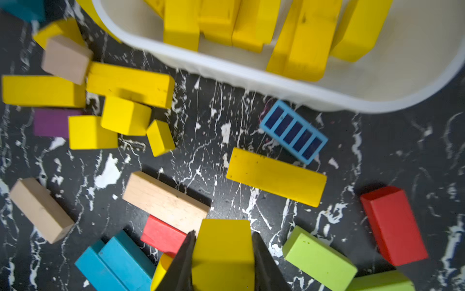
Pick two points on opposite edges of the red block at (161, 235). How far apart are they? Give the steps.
Physical size ≈ 2.9 cm
Endpoints: (155, 248), (168, 224)
Size in the image = √((168 - 155)² + (248 - 224)²) = 27 px
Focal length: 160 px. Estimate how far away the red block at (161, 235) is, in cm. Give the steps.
Distance from the camera = focal length × physical size / size in the image = 160 × 2.9 / 27 = 17.2 cm
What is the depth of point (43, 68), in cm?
15.1
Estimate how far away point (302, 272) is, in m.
0.171
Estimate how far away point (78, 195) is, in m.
0.194
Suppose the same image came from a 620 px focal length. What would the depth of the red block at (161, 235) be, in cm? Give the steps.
Distance from the camera = focal length × physical size / size in the image = 620 × 2.9 / 27 = 66.6 cm
